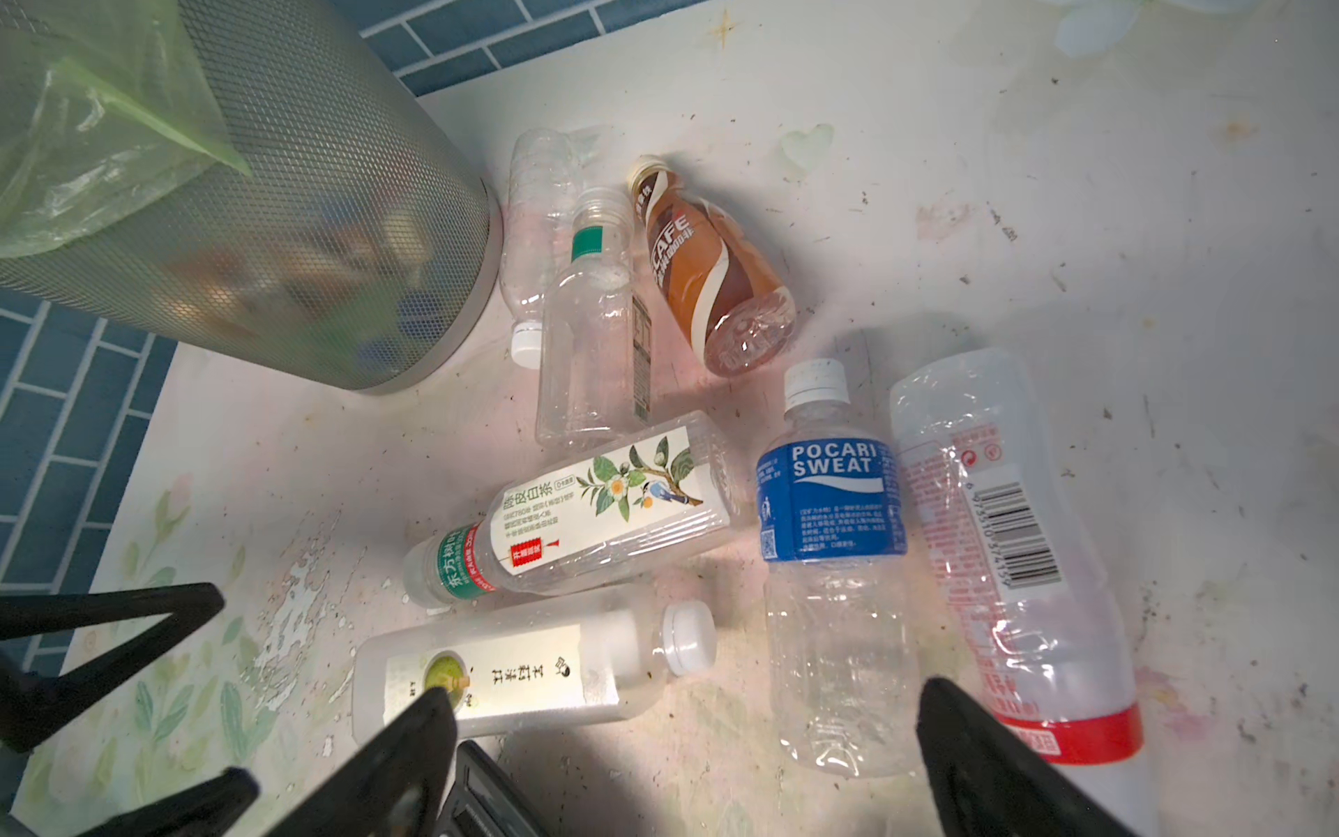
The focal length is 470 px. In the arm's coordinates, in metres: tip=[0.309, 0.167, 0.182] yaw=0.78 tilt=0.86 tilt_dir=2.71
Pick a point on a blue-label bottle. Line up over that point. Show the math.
Blue-label bottle: pixel (834, 552)
Going straight down, the gripper lands at: (781, 654)
Gap right in the picture ≈ 0.027 m
Gap up in the picture ≈ 0.038 m
Picture right, in the arm's axes = (cos(yaw), sin(yaw)) = (cos(0.78), sin(0.78)) = (0.711, 0.703)
Picture up, in the arm's axes = (-sin(yaw), cos(yaw)) = (-0.703, 0.711)
Move = gap right · picture right + gap up · picture up = 0.027 · (0.711, 0.703) + 0.038 · (-0.703, 0.711) = (-0.008, 0.046) m
Target = tip + move = (0.309, 0.167) + (-0.008, 0.046) = (0.301, 0.213) m
Distance to move = √((-0.008)² + 0.046²) = 0.047 m
Lined up already (within 0.02 m)? 0.047 ≥ 0.02, so no
